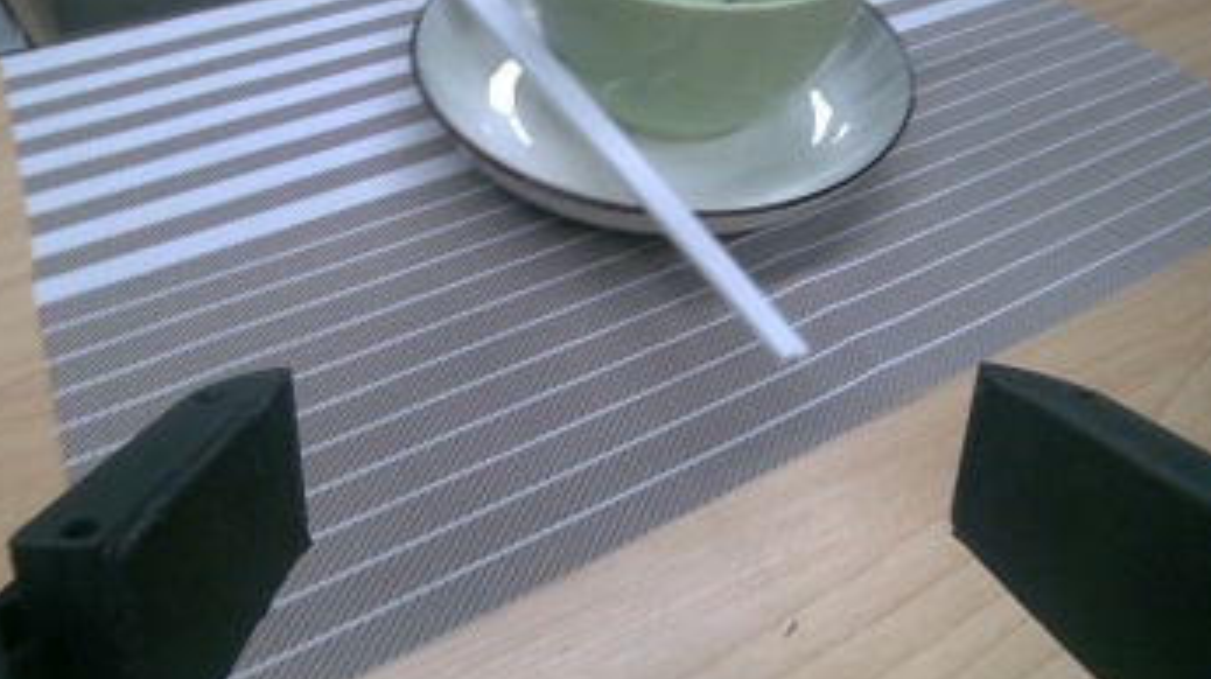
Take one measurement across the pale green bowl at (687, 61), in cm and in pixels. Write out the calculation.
True span: about 9.2 cm
Opposite edges: (547, 38), (838, 38)
Apparent span = 838 - 547 = 291 px
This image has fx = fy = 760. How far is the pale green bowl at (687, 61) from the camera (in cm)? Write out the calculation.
Distance = focal length * true span / apparent span = 760 * 9.2 / 291 = 24.0 cm
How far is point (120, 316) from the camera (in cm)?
23.7
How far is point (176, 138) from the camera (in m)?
0.288
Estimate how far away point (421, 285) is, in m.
0.246
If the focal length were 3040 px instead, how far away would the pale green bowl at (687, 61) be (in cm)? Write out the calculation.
Distance = focal length * true span / apparent span = 3040 * 9.2 / 291 = 96.1 cm
